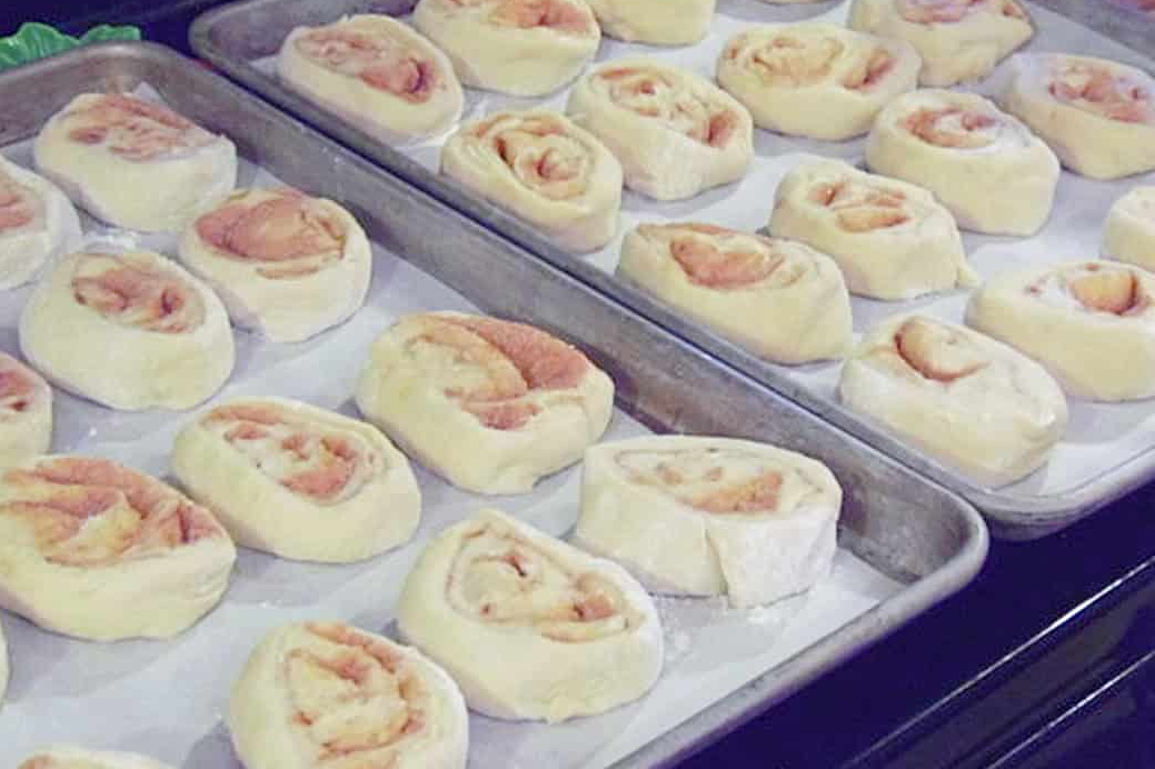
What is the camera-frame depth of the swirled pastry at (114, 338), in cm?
72.5
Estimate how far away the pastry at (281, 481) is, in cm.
66.0
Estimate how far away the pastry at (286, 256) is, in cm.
77.2
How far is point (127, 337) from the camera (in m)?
0.712
